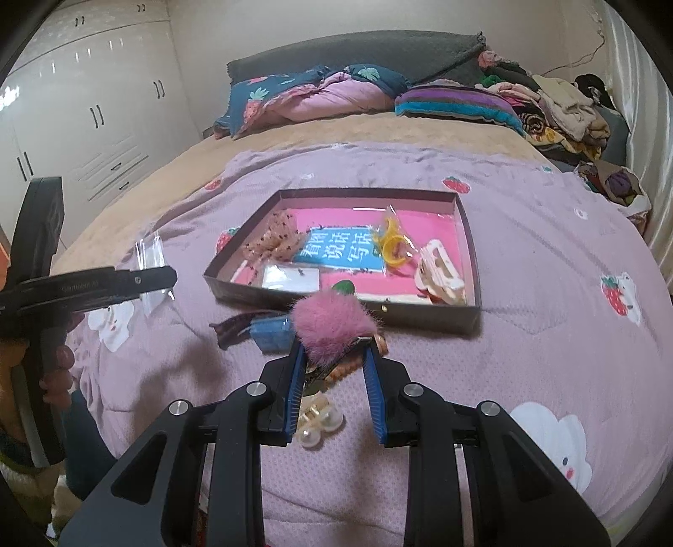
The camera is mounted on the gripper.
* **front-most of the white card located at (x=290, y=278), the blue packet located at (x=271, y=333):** The blue packet.
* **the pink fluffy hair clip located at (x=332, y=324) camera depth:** 11 cm.
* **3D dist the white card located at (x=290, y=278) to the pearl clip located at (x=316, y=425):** 17 cm.
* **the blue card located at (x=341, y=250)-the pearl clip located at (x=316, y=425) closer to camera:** The pearl clip.
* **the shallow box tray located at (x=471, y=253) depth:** 26 cm.
